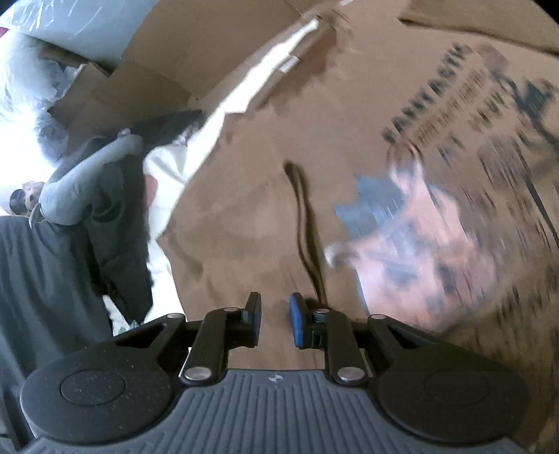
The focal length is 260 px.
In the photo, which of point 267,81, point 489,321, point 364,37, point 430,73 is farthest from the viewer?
point 267,81

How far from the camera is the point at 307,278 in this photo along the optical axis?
0.590 feet

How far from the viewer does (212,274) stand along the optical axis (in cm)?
25.0

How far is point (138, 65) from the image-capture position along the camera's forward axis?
410 millimetres

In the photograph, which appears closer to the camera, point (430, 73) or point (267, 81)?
point (430, 73)

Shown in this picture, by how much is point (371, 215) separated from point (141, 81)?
57.5 cm

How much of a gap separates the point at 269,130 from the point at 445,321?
231mm

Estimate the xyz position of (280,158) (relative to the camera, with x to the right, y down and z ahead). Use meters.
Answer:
(0.003, -0.072, 0.231)

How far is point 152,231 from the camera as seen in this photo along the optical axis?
34.2 cm

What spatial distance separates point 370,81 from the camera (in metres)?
0.18

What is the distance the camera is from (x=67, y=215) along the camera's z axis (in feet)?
1.23

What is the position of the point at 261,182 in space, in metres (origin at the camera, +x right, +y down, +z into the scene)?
(-0.015, -0.051, 0.238)

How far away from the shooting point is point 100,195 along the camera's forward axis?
35.7 cm

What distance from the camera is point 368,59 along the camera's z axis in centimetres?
18.8

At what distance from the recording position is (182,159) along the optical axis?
0.38m

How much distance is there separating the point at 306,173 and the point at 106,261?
0.35 m

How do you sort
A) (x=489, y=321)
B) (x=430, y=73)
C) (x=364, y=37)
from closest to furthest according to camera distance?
(x=489, y=321)
(x=430, y=73)
(x=364, y=37)

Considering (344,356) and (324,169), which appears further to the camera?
(324,169)

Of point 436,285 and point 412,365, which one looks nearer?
point 412,365

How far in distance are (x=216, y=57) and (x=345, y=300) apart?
52.0 cm

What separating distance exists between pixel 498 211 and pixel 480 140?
0.154ft

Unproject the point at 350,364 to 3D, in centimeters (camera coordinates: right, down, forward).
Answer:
(1.9, 3.3, 6.0)

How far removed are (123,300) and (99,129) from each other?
0.44m
